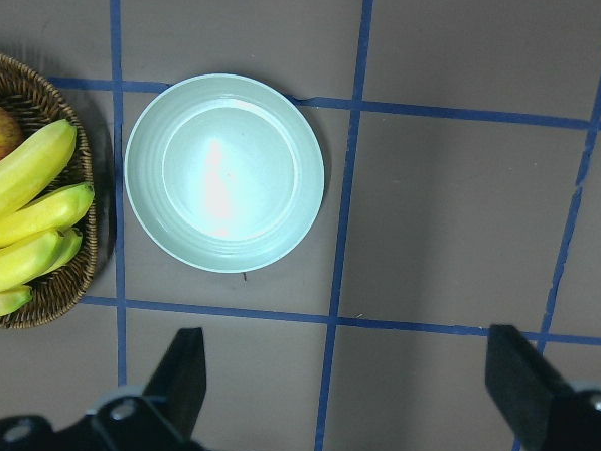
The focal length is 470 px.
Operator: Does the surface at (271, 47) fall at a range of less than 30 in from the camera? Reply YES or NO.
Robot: YES.
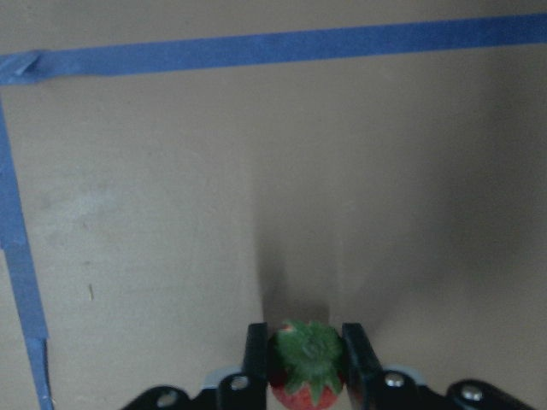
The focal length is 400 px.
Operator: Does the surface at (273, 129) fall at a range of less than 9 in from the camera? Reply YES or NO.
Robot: YES.
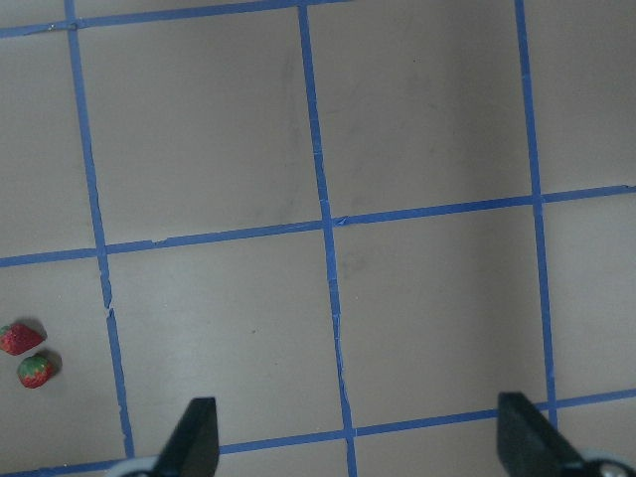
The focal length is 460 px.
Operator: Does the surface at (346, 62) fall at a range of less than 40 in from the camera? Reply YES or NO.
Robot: YES.
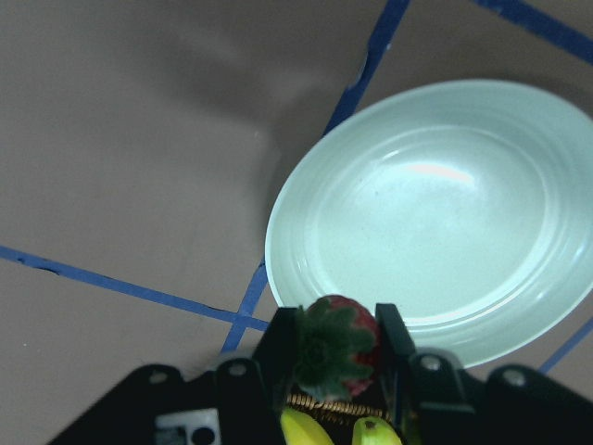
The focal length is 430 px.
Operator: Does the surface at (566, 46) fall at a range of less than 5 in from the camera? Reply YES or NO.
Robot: NO.
